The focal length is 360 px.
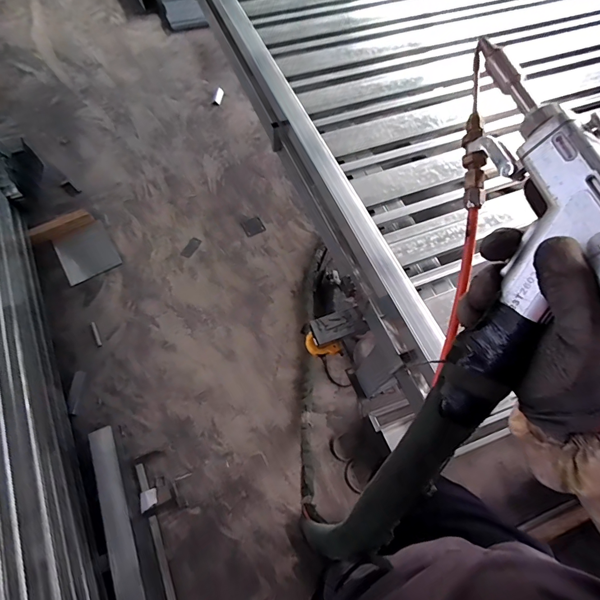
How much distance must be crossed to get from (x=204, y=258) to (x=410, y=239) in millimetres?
1220

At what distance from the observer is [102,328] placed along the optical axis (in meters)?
1.548

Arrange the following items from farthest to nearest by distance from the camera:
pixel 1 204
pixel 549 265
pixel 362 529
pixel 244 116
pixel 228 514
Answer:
pixel 244 116 → pixel 1 204 → pixel 228 514 → pixel 362 529 → pixel 549 265

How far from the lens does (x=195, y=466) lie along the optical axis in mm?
1310

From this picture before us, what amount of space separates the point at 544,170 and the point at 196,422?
139.0cm

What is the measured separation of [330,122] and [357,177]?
287mm

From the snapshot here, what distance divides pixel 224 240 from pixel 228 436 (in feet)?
3.038

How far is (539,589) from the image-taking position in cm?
30.4

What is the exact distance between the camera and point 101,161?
2028 mm

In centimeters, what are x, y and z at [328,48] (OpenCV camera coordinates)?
(8.4, -74.0, 104.6)

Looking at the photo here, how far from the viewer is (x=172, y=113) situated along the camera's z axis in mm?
2223

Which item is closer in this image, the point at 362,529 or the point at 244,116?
the point at 362,529

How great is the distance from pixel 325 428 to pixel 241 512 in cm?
41.3

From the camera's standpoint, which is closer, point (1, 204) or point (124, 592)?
point (124, 592)

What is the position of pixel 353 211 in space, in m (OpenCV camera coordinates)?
(0.112, -0.184, 0.740)

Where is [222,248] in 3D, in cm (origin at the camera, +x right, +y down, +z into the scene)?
(-38.4, -25.5, 175.5)

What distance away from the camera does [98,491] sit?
121.3 cm

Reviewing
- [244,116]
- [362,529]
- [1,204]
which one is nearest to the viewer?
[362,529]

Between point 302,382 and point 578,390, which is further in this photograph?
point 302,382

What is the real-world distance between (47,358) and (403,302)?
1.370 m

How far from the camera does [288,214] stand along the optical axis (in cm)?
183.9

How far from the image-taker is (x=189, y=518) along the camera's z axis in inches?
48.84

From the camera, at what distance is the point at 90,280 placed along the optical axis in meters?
1.640
